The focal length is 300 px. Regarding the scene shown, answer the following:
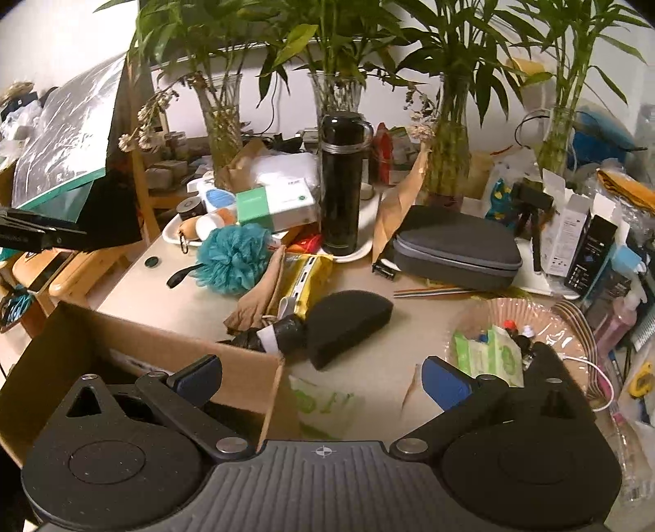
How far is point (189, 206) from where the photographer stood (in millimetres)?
592

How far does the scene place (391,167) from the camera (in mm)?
842

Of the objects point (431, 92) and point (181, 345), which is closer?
point (181, 345)

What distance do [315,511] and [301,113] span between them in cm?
119.2

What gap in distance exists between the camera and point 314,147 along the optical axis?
0.915 metres

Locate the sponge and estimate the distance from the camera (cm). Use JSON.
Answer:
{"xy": [346, 323], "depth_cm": 37.7}

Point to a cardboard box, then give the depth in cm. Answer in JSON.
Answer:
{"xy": [135, 348], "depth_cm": 23.6}

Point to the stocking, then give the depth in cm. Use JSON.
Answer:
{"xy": [262, 295], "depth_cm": 39.7}

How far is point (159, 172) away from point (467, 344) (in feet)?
3.442

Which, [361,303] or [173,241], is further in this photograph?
[173,241]

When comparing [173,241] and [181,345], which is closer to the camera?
[181,345]

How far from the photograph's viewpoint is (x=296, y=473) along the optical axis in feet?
0.159

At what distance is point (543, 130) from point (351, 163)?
0.846 metres

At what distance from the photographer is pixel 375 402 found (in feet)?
1.125

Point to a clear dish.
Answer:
(532, 323)

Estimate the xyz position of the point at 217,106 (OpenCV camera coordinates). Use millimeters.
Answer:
(-224, -375, 541)

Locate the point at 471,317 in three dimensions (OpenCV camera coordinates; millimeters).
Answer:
(211, 47, 402)

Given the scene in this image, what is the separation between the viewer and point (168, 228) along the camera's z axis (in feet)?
1.945

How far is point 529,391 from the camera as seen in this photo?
73mm

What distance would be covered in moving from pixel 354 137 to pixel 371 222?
22.4cm

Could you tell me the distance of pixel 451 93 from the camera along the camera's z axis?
44.7cm
